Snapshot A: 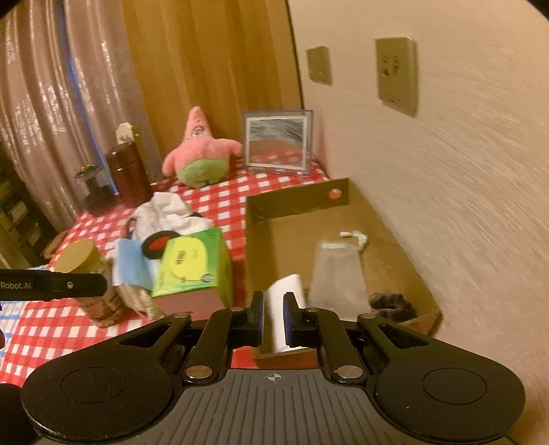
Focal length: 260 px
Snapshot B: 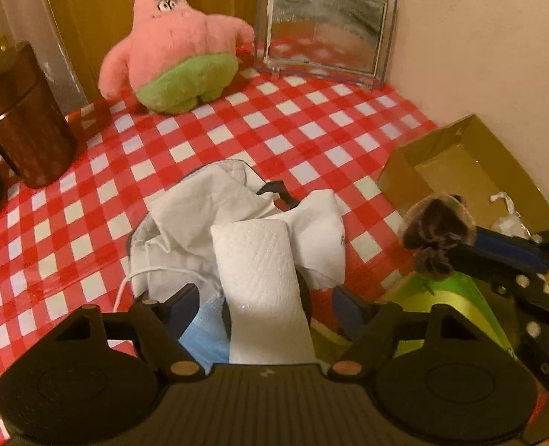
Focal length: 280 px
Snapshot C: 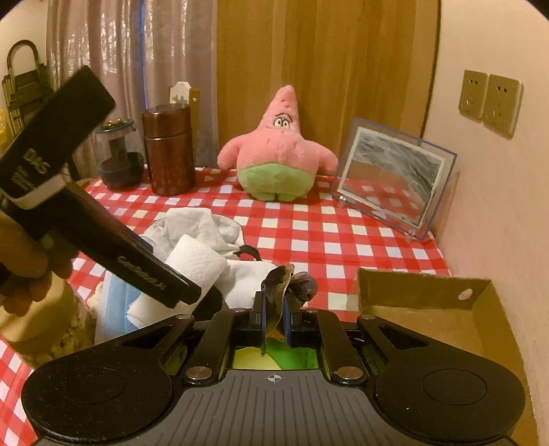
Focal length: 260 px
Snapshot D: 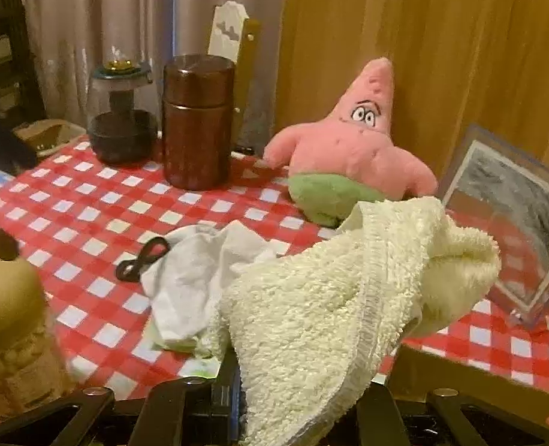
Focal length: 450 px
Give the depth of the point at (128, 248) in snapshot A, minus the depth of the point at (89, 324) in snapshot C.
0.250 m
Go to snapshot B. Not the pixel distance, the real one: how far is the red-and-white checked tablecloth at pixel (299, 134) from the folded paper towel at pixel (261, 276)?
0.238 m
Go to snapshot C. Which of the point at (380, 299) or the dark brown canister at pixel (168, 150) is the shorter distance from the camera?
The point at (380, 299)
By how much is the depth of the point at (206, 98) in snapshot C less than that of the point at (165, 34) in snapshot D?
0.424 m
